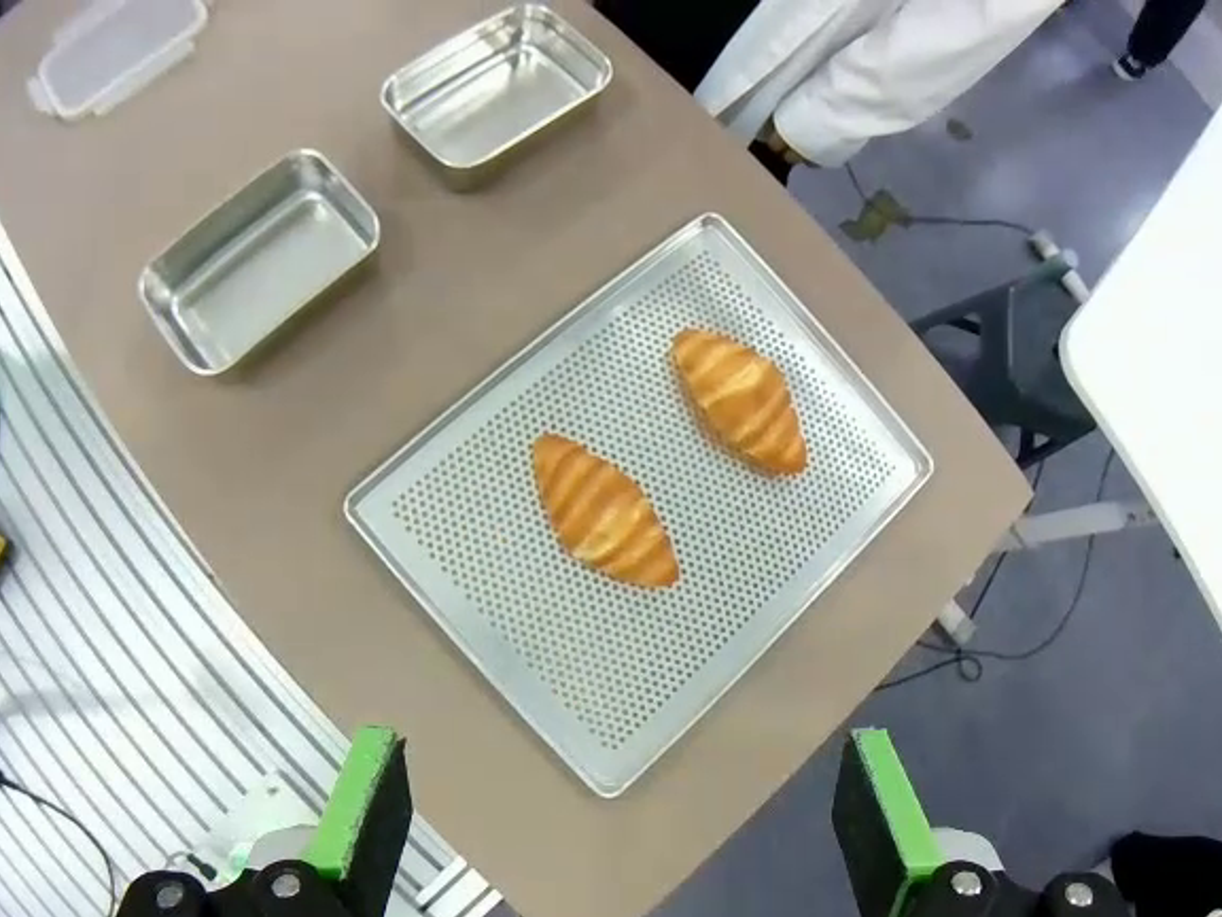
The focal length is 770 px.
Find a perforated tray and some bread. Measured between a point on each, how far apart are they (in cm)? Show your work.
Perforated tray: at (612, 667), depth ≈ 58.9 cm
Bread: at (603, 518), depth ≈ 55.6 cm
Difference in the image plane ≈ 11.4 cm
Depth difference = 58.9 - 55.6 = 3.3 cm
Total distance = √(difference in the image plane² + depth difference²) = √(11.4² + 3.3²) = 11.9 cm
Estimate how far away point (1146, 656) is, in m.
1.732
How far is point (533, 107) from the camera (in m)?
0.633
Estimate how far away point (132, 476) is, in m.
0.661
